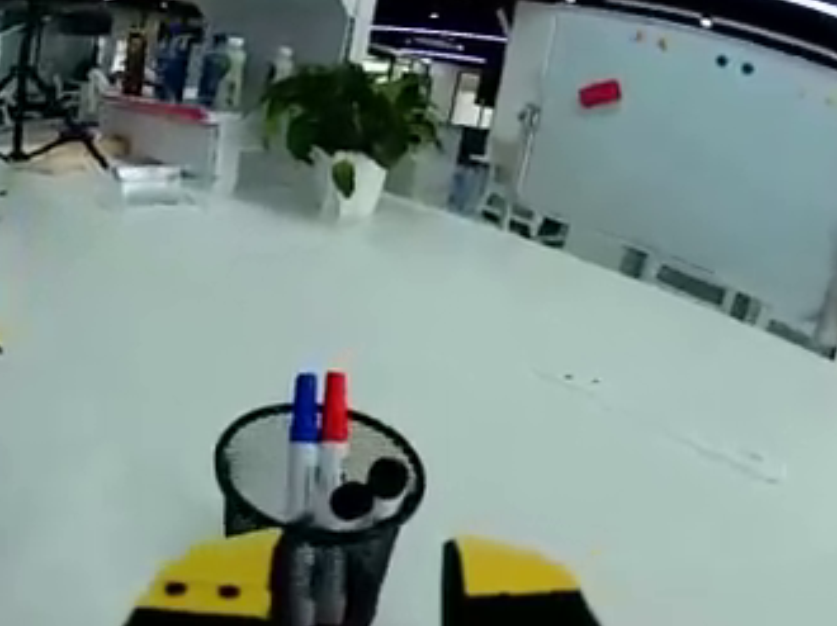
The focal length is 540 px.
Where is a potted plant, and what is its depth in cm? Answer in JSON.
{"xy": [351, 127], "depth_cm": 92.9}
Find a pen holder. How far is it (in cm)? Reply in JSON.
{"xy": [333, 571], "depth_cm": 19.0}
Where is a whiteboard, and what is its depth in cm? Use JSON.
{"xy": [729, 155], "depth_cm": 104.2}
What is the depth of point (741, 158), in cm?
102.4
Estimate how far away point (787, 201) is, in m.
0.965
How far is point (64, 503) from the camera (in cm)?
26.1
